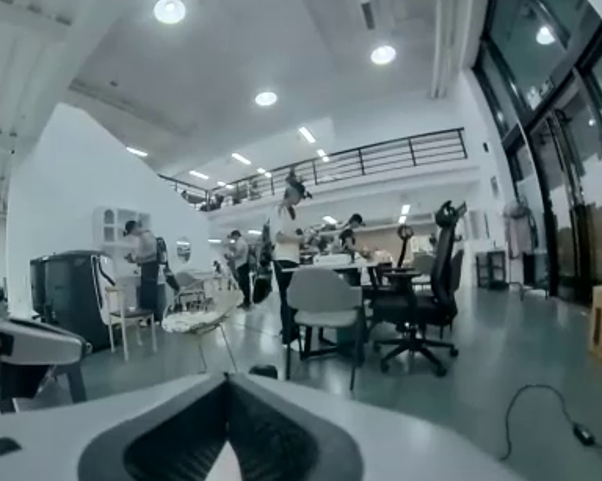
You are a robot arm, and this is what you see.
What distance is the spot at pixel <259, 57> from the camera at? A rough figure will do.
4.6 m
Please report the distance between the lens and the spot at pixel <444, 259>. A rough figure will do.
1.5 m
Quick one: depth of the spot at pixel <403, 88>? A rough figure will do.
5.6 m
